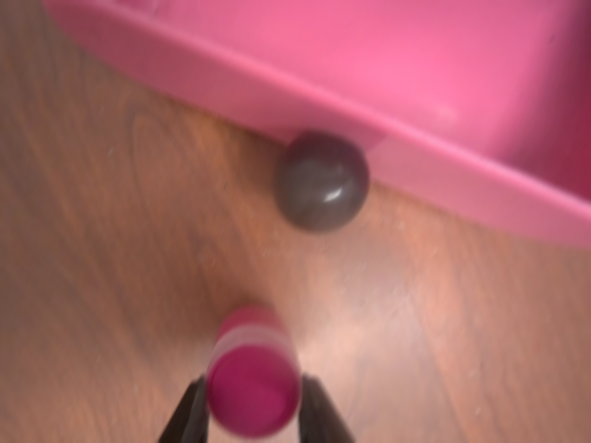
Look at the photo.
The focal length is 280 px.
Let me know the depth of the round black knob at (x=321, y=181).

3.3 in.

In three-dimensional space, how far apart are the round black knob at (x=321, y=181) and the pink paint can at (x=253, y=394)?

2.5 in.

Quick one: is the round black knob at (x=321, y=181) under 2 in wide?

Yep.

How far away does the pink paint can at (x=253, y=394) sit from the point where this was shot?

3.3 in.

